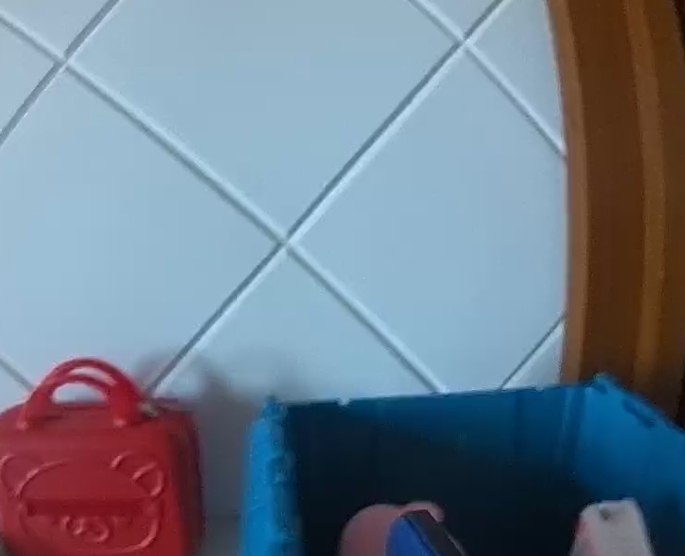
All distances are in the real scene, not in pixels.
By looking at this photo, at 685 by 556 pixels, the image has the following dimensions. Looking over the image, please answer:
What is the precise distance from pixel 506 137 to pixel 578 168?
0.422ft

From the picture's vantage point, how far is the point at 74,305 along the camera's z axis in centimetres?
76.2

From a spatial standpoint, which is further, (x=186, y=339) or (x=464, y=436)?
(x=186, y=339)

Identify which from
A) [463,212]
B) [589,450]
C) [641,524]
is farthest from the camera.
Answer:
[463,212]

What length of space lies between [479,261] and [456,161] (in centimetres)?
15.3

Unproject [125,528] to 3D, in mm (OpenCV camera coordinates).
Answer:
(-270, 323, 640)

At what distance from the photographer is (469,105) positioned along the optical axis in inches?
32.57

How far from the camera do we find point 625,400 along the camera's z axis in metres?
0.547

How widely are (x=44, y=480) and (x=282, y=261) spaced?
1.464ft

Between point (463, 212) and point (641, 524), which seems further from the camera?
point (463, 212)

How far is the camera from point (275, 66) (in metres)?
0.771

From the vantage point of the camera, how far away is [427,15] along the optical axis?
2.619 ft

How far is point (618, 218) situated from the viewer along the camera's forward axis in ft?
2.533

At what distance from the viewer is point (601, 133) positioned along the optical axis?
75.0 centimetres

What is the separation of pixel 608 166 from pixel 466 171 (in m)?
0.220

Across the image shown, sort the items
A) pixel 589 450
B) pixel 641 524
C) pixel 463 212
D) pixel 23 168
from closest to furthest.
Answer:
pixel 641 524 < pixel 589 450 < pixel 23 168 < pixel 463 212

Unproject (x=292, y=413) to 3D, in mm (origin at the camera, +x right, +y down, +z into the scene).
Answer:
(-49, 137, 566)

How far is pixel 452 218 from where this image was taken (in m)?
0.845

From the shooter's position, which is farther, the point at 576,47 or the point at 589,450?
the point at 576,47

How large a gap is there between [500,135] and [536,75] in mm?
127

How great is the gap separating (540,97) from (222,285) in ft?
1.925

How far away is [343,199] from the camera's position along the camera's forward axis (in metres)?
0.814

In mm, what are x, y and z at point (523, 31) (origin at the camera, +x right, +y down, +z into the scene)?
(314, -395, 826)
